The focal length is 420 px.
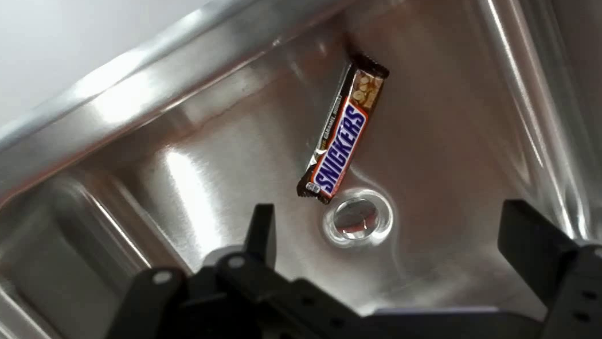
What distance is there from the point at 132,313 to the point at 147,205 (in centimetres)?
28.9

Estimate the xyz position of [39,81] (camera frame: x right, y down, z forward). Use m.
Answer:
(-0.209, -0.071, 0.340)

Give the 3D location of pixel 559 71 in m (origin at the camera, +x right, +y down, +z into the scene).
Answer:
(0.194, -0.074, 0.311)

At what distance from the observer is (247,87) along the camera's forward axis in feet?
1.138

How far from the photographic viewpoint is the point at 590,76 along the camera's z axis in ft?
0.950

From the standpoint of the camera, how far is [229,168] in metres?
0.369

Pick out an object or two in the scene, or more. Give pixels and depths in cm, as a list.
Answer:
- packet (341, 135): 34.0 cm
- drain (356, 218): 39.3 cm

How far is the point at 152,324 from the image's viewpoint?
0.090 metres

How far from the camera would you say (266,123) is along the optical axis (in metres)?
0.358

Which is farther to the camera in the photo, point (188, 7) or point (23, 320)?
point (188, 7)

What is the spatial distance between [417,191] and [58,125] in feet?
0.945

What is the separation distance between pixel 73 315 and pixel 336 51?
285 millimetres

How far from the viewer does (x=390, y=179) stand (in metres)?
0.380

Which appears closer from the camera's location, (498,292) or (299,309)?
(299,309)

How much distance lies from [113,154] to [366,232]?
0.234 metres

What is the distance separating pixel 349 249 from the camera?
1.327 ft

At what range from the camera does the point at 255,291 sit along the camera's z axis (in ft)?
0.328

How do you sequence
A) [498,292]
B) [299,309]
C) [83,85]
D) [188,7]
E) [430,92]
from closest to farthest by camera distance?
[299,309] < [83,85] < [188,7] < [430,92] < [498,292]
